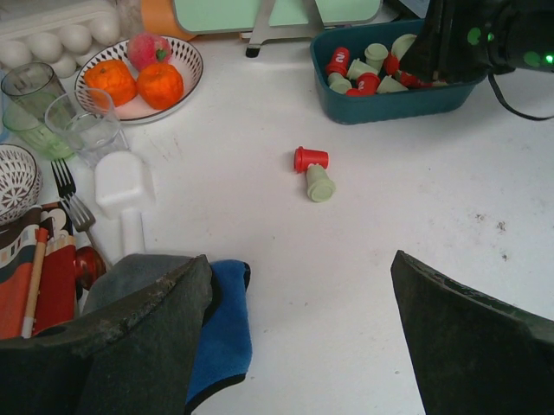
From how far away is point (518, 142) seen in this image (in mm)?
489

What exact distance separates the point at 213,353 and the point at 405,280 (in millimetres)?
250

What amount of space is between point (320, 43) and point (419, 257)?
1.174ft

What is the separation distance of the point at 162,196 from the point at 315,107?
0.893 ft

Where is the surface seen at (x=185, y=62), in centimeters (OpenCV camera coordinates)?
(-15.8, -25.3, 58.2)

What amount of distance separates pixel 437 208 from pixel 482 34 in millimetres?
208

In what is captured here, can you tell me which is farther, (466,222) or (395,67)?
(395,67)

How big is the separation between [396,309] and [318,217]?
0.143 meters

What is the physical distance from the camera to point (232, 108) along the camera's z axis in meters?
0.545

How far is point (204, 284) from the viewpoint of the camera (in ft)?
0.456

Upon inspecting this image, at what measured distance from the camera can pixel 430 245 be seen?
0.414 m

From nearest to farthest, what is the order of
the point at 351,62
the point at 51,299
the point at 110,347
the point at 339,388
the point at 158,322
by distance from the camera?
the point at 110,347 < the point at 158,322 < the point at 339,388 < the point at 51,299 < the point at 351,62

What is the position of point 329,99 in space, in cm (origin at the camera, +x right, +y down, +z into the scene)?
(7.4, -15.7, 48.6)

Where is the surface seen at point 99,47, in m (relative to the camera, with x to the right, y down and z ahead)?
(-0.301, -0.273, 0.569)

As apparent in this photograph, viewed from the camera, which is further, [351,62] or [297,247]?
[351,62]

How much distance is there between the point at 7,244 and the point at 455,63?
56.0cm

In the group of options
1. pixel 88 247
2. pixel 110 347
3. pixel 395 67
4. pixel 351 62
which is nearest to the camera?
pixel 110 347

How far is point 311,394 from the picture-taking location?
0.340 meters

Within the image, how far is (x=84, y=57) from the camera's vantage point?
57.0 cm

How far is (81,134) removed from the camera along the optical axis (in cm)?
43.4

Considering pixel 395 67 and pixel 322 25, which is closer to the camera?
pixel 395 67

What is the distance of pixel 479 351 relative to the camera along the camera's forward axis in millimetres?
81

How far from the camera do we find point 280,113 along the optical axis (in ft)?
1.756
